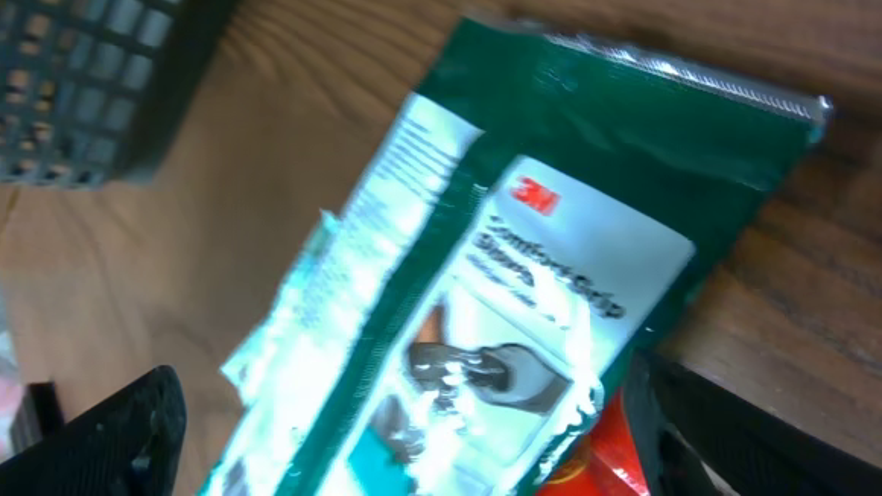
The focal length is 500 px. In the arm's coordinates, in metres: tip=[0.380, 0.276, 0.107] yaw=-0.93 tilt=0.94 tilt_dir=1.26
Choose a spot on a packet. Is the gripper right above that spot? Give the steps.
Packet: pixel (583, 160)
Spot straight below the gripper: (538, 390)
Error right in the picture ≈ 0.022 m
Error up in the picture ≈ 0.068 m
Picture right, in the arm's axes = (cos(yaw), sin(yaw)) = (cos(-0.93), sin(-0.93)) = (0.598, -0.802)
Picture up, in the arm's axes = (-sin(yaw), cos(yaw)) = (0.802, 0.598)
Move = error right * picture right + error up * picture up = 0.022 * (0.598, -0.802) + 0.068 * (0.802, 0.598) = (0.068, 0.023) m
Goal = tip + move = (0.380, 0.276) + (0.068, 0.023) = (0.448, 0.299) m
Distance to move = sqrt(0.068^2 + 0.023^2) = 0.072 m
Lined up (within 0.02 m)? 0.072 >= 0.02, so no
